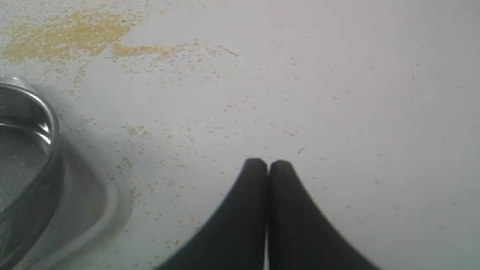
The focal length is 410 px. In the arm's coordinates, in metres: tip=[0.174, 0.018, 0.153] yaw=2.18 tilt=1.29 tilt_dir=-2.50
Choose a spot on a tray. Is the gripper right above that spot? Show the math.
Tray: at (84, 205)
Going straight down, the gripper lands: below the image
Gap right in the image ≈ -0.152 m
Gap up in the image ≈ 0.119 m
Image right, in the arm's axes = (cos(yaw), sin(yaw)) = (cos(2.18), sin(2.18)) = (-0.572, 0.820)
Image up, in the arm's axes = (-sin(yaw), cos(yaw)) = (-0.820, -0.572)
Move = gap right × image right + gap up × image up = -0.152 × (-0.572, 0.820) + 0.119 × (-0.820, -0.572) = (-0.011, -0.193) m
Goal = tip + move = (0.174, 0.018) + (-0.011, -0.193) = (0.163, -0.175) m
Length of the move = √((-0.011)² + (-0.193)²) = 0.193 m
Lined up (within 0.02 m)? 0.193 ≥ 0.02, so no
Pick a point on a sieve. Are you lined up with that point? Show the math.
Sieve: at (34, 146)
Going straight down, the gripper lands: below the image
Gap right in the image ≈ -0.213 m
Gap up in the image ≈ 0.178 m
Image right, in the arm's axes = (cos(yaw), sin(yaw)) = (cos(2.18), sin(2.18)) = (-0.572, 0.820)
Image up, in the arm's axes = (-sin(yaw), cos(yaw)) = (-0.820, -0.572)
Move = gap right × image right + gap up × image up = -0.213 × (-0.572, 0.820) + 0.178 × (-0.820, -0.572) = (-0.024, -0.276) m
Goal = tip + move = (0.174, 0.018) + (-0.024, -0.276) = (0.150, -0.258) m
Length of the move = √((-0.024)² + (-0.276)²) = 0.277 m
Lined up (within 0.02 m)? 0.277 ≥ 0.02, so no
